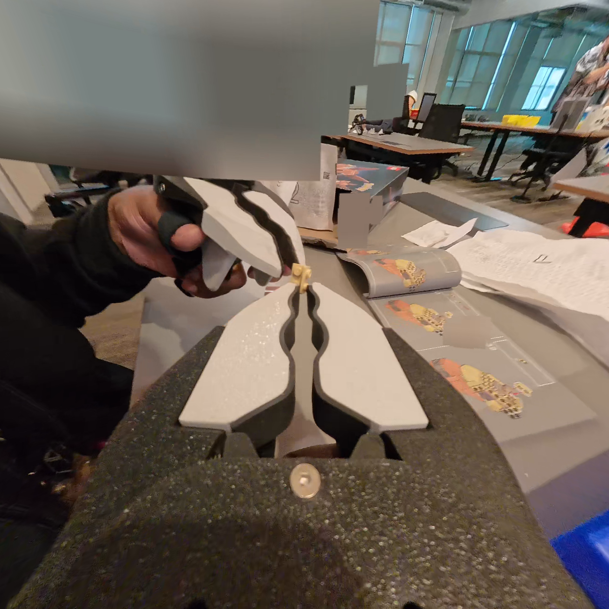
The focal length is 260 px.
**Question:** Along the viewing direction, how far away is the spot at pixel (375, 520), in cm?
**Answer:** 4.5 cm.

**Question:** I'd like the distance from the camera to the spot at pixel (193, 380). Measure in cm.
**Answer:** 7.4 cm.

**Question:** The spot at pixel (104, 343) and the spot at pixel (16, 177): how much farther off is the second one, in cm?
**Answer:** 114.0 cm.

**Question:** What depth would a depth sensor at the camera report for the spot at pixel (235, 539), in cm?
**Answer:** 4.2 cm.

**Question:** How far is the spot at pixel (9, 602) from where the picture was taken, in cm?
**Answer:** 12.0 cm.

